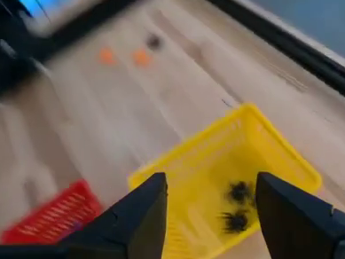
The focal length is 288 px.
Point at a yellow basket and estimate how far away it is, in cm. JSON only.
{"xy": [208, 188], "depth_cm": 32.3}
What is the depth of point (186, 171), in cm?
32.6
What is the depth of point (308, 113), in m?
0.339
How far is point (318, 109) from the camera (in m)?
0.338
